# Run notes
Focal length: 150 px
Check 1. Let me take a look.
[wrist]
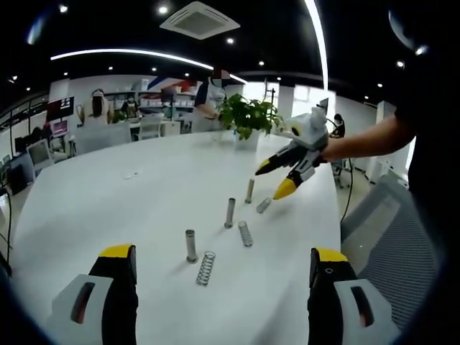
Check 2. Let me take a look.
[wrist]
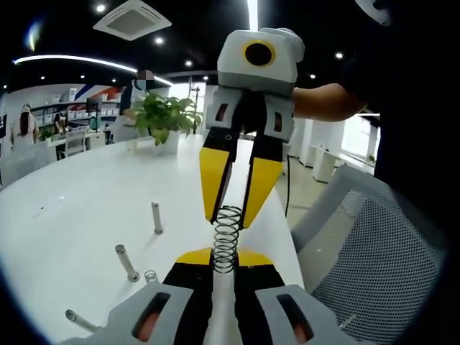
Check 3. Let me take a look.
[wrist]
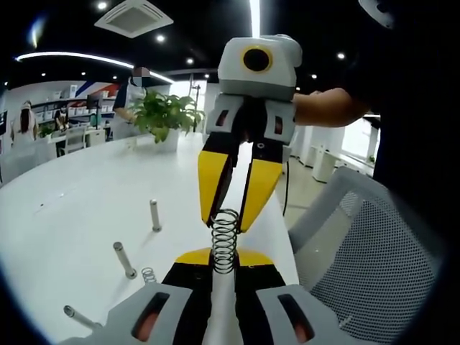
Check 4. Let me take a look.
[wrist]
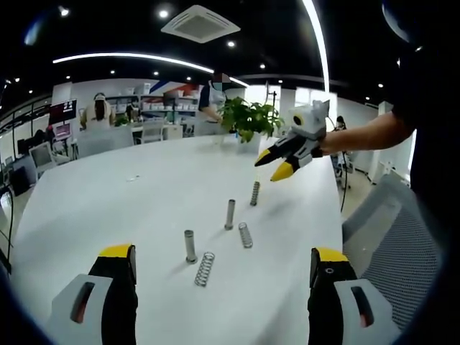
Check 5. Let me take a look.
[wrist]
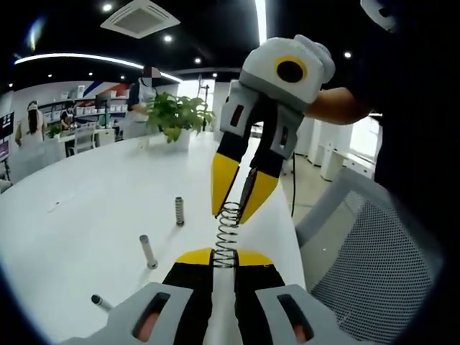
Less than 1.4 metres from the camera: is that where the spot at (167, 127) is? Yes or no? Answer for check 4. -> no
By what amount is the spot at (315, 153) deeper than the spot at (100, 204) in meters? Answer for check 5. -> 3.803 metres
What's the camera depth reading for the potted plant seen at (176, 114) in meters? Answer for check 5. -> 0.693 metres
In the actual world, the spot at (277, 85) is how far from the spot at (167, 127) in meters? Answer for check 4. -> 4.187 metres
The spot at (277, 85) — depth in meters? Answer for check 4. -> 4.526 metres
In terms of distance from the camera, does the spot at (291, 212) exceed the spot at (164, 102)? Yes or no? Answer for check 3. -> yes
